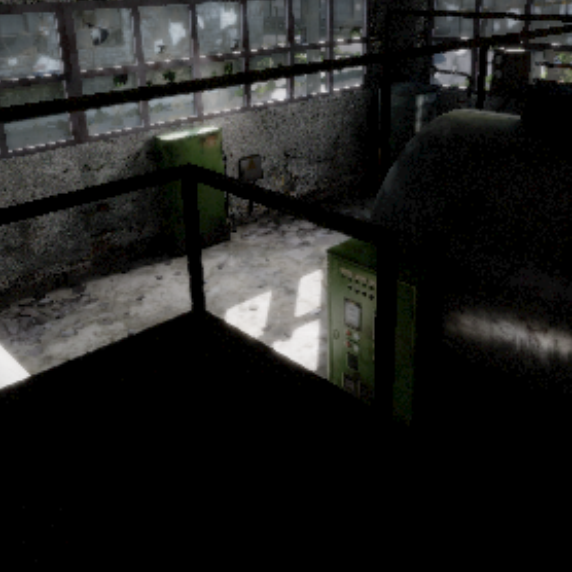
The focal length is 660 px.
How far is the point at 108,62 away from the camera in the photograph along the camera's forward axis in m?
36.1

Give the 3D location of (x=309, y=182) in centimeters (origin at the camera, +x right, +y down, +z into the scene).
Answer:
(60, -270, 1629)

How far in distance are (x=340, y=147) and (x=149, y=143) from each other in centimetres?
563

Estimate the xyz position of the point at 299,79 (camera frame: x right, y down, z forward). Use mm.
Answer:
(745, -11549, 35112)

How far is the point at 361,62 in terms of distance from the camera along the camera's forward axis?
7.54m

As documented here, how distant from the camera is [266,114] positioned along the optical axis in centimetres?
1464

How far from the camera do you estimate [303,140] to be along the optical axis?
15.7 m

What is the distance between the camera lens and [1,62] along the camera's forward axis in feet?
106

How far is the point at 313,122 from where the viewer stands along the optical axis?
15718 mm

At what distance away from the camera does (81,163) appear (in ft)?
39.6

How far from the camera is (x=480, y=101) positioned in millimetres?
9728

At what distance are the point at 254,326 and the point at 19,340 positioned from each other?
378 centimetres

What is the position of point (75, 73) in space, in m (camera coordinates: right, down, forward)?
(-3.76, -3.86, 11.43)

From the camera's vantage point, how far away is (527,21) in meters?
14.0
